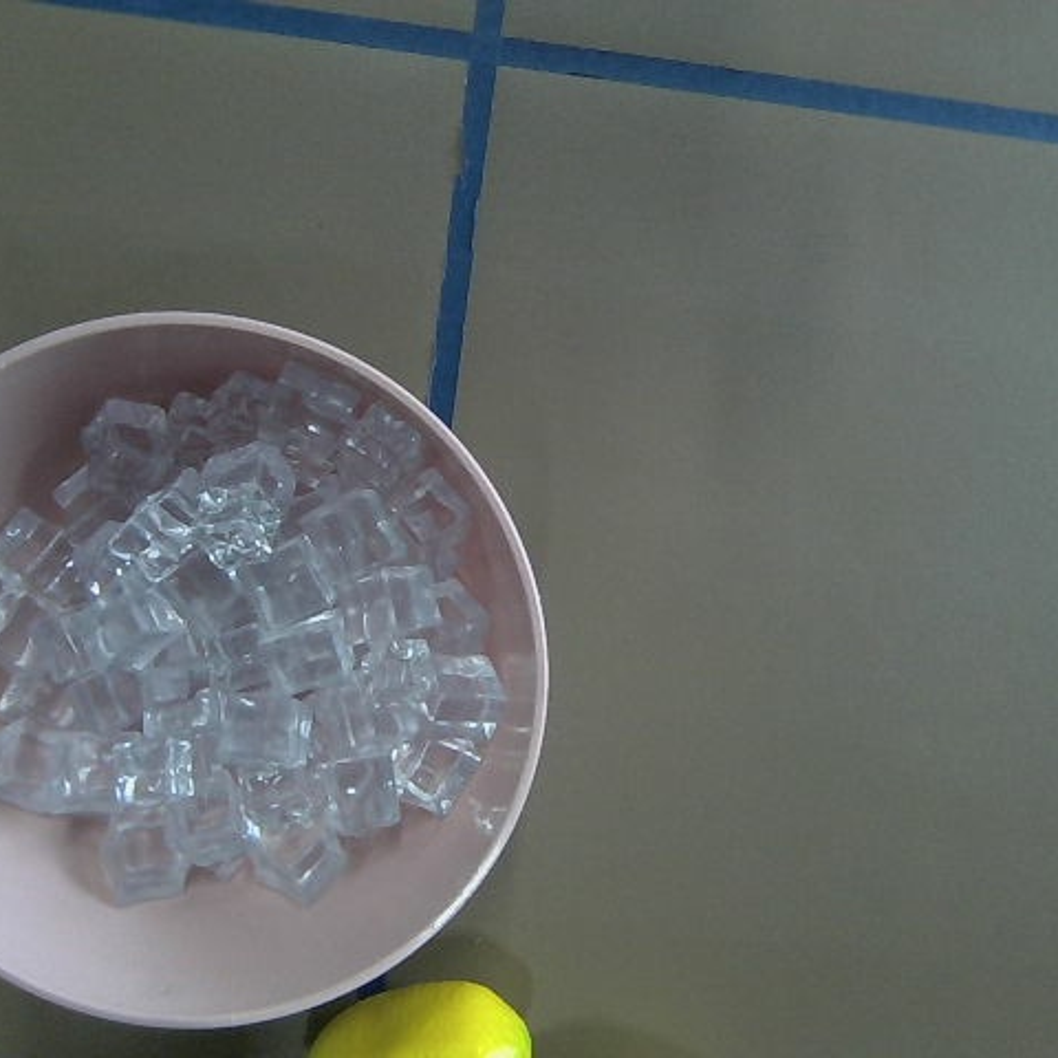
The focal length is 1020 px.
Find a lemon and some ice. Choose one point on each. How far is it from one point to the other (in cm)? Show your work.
Lemon: at (441, 1019), depth: about 35.6 cm
Ice: at (144, 865), depth: about 33.5 cm
Offset in the image plane: about 11.4 cm
Depth offset = 35.6 - 33.5 = 2.1 cm
Total distance = sqrt(offset in the image plane^2 + depth offset^2) = sqrt(11.4^2 + 2.1^2) = 11.6 cm
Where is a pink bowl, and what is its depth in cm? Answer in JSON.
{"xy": [7, 880], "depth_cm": 31.4}
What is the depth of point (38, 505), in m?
0.33
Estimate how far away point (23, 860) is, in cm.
32.4
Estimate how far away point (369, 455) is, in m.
0.31
